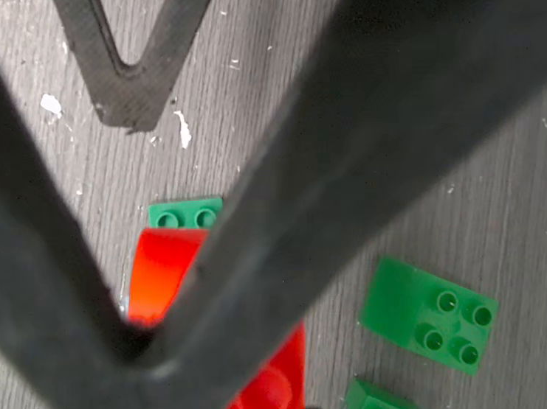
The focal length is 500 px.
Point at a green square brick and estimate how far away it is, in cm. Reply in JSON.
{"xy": [426, 314], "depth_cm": 21.0}
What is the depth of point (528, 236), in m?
0.23
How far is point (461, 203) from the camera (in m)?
0.23
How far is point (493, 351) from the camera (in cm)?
23.2
